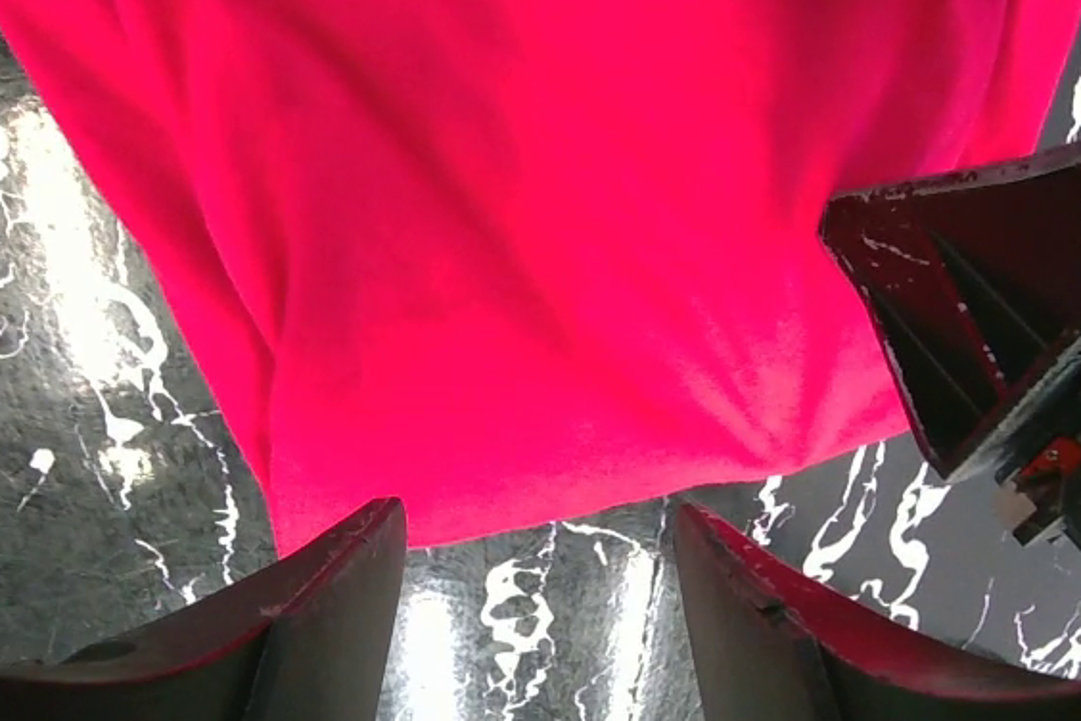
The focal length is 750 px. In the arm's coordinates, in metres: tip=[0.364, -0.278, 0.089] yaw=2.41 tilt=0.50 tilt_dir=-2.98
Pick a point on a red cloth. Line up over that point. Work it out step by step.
Red cloth: at (472, 213)
Spot straight below the gripper: (487, 424)
Offset right in the image ≈ -0.001 m
Offset up in the image ≈ 0.050 m
Image right, in the arm's axes = (cos(yaw), sin(yaw)) = (cos(2.41), sin(2.41)) = (-0.744, 0.668)
Image up, in the arm's axes = (-sin(yaw), cos(yaw)) = (-0.668, -0.744)
Move = offset right · image right + offset up · image up = -0.001 · (-0.744, 0.668) + 0.050 · (-0.668, -0.744) = (-0.033, -0.038) m
Target = tip + move = (0.364, -0.278) + (-0.033, -0.038) = (0.331, -0.316) m
Distance to move = √((-0.033)² + (-0.038)²) = 0.050 m
Lined up already (within 0.02 m)? 0.050 ≥ 0.02, so no
